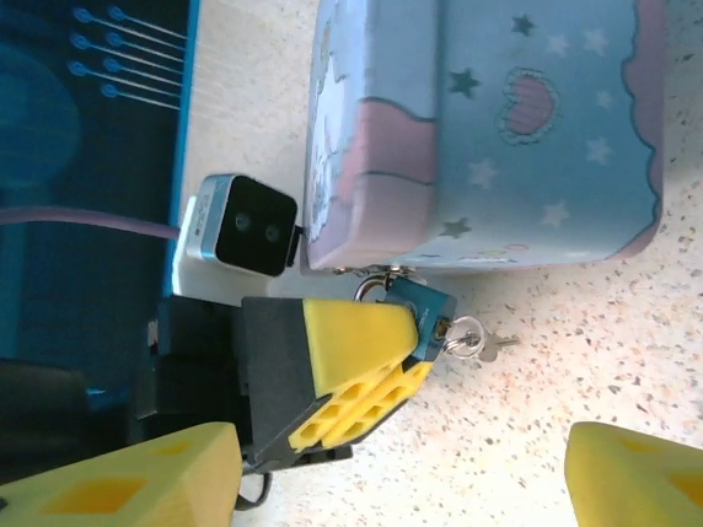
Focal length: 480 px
**Question:** tool tip to the padlock at x=418, y=304, distance please
Tell me briefly.
**Answer:** roughly 8.0 cm

